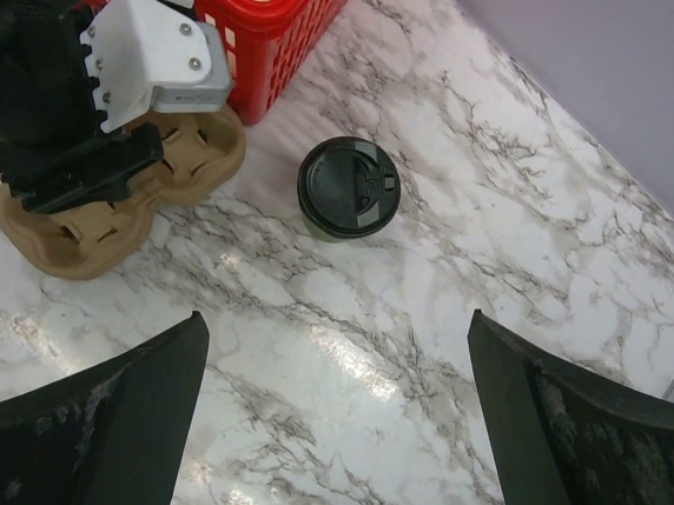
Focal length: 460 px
**How far does the spot at pixel [395, 478] lie from the point of view of this shot? In metres, please. No need to be exact.**
0.47m

**Give the 3D distance separating the spot at pixel [384, 65] and the spot at pixel [93, 57]. In metres, please. No need to be exact.**
0.36m

**Looking at this photo, what's the depth of the spot at pixel [93, 57]? In metres, please. No need to be exact.**
0.26m

**Are the camera and the spot at pixel [18, 446] separated by more than 0.03m?**
yes

**Roughly how far is the spot at pixel [18, 446] from the spot at pixel [395, 478] in the actual scene? In metres, please. No need to be exact.**
0.47m

**As seen in the photo, which lies farther from the camera: the spot at pixel [310, 66] or the spot at pixel [120, 293]?**
the spot at pixel [310, 66]

**Compute the norm of the vector from the spot at pixel [120, 293] to the spot at pixel [303, 97]. In metres, please. No need to be exact.**
0.28m

